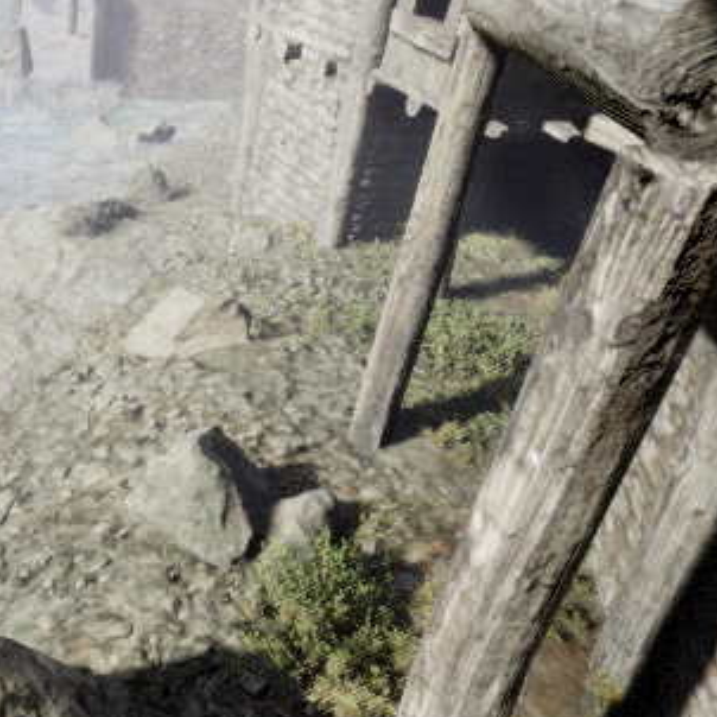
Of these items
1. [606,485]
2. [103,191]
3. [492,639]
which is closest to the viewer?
[606,485]

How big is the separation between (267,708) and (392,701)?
2.75 feet

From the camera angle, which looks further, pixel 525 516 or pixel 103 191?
pixel 103 191

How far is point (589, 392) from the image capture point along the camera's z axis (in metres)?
2.27

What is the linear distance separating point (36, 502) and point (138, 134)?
50.6 ft

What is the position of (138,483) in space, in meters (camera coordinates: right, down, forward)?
(-1.96, 1.10, 7.32)

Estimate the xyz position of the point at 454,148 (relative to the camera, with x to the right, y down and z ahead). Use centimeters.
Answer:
(85, -183, 638)

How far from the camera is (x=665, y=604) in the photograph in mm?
5271

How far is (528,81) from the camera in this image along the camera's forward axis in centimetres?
1041

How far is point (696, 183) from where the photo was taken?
1916mm

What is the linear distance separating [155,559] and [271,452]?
1.66 m

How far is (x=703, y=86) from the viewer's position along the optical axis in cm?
198

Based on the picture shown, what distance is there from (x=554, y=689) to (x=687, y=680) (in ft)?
3.39

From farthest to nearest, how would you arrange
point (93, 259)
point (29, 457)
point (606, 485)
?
point (93, 259) → point (29, 457) → point (606, 485)

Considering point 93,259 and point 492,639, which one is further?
point 93,259

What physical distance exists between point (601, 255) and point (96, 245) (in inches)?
458

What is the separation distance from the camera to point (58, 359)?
10063 millimetres

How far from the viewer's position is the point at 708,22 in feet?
6.24

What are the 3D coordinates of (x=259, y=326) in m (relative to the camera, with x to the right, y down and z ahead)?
(-1.18, -0.45, 9.69)

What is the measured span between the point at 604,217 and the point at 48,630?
537cm

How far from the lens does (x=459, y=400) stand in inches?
356

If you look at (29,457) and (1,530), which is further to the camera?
(29,457)

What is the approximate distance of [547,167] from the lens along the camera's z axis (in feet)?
48.7
